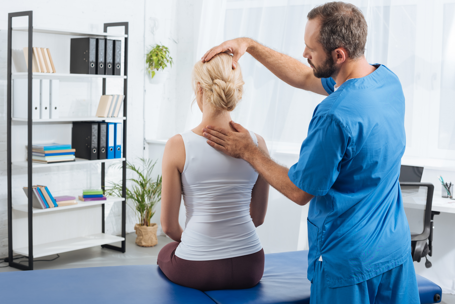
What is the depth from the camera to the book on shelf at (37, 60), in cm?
291.8
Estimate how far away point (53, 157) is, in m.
3.00
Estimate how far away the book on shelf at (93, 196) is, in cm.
331.2
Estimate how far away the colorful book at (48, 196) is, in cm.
301.2
